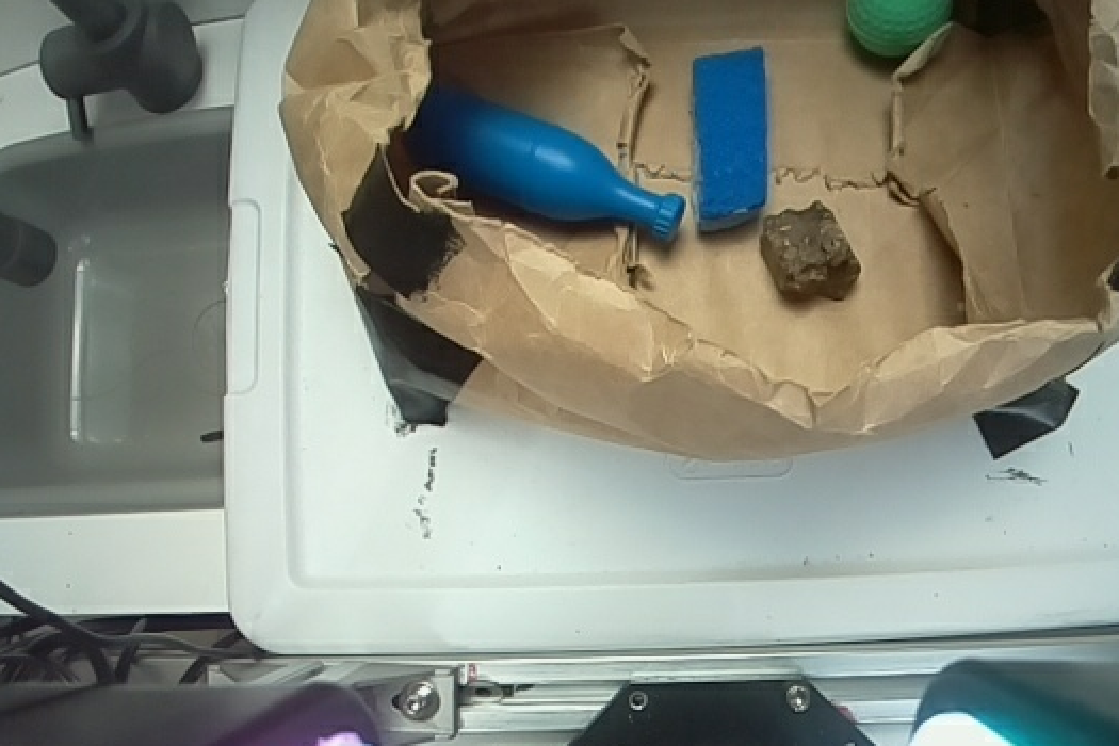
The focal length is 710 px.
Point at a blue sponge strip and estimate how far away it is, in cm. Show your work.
Position in the image: (730, 109)
Edge pixels: (695, 139), (768, 139)
Apparent size = 768 - 695 = 73 px
Actual size ≈ 2.8 cm
Distance from the camera = focal length · actual size / apparent size = 710 · 2.8 / 73 = 27.2 cm
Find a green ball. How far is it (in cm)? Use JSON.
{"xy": [902, 5], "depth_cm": 25.5}
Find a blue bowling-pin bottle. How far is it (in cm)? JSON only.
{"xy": [536, 163], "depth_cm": 25.9}
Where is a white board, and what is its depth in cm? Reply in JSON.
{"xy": [725, 544], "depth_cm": 27.2}
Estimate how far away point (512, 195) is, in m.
0.266
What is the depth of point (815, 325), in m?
0.275
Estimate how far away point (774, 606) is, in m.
0.270
